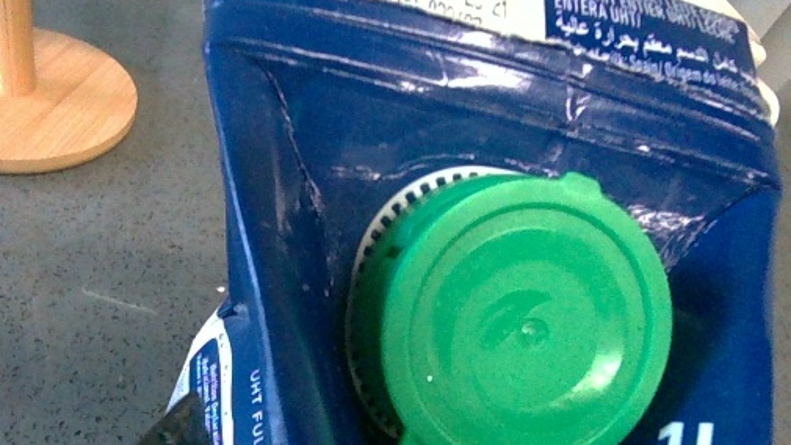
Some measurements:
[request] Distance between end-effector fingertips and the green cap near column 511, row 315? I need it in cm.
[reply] 3.9
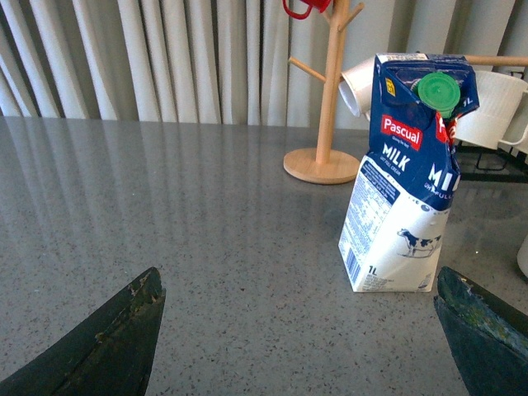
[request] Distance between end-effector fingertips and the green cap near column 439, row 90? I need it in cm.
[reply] 19.2
